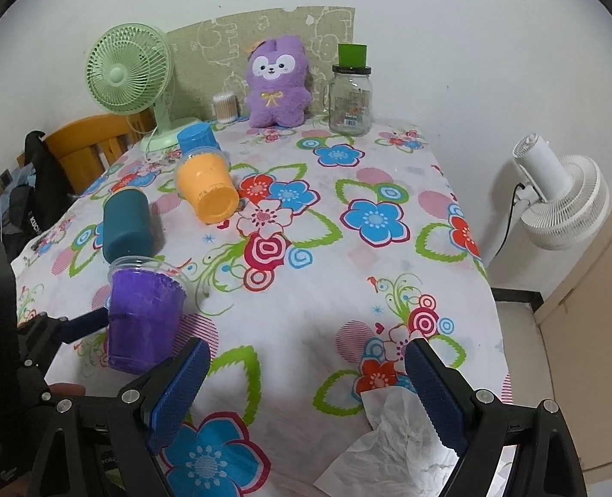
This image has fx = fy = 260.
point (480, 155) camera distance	0.575 m
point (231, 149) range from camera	0.457 m
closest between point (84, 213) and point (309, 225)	Point (309, 225)
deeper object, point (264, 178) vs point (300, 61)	Point (300, 61)
